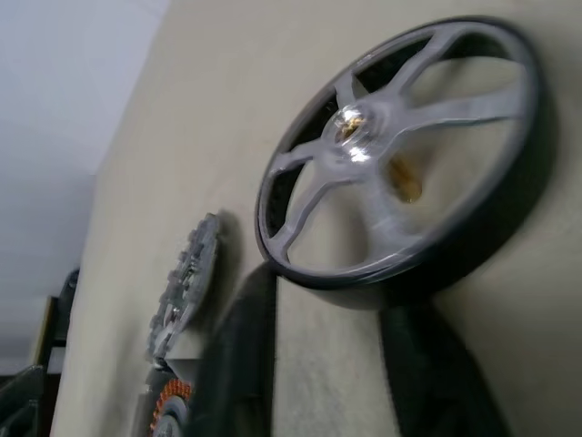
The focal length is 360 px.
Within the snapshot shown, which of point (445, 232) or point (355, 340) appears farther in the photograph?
point (355, 340)

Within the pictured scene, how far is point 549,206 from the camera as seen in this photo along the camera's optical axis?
7.6cm

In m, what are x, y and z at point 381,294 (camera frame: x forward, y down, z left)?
(0.073, 0.015, -0.020)

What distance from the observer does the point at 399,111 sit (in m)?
0.084

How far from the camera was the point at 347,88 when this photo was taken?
10.2 centimetres

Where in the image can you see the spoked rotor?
(400, 155)

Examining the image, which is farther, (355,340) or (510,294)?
(355,340)

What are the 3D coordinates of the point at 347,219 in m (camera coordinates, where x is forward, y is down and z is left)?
(0.125, 0.001, -0.022)

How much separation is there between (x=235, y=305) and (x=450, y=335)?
44 millimetres

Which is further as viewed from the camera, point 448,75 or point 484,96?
point 448,75

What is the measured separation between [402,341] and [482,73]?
6.6 cm

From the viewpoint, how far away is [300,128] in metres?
0.116

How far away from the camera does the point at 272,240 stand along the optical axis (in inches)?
3.85

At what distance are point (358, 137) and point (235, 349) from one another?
5.6 cm

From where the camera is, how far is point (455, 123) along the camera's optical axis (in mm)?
77

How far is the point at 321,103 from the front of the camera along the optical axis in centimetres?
11.4

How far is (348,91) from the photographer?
101mm

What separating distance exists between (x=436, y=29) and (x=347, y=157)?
39mm
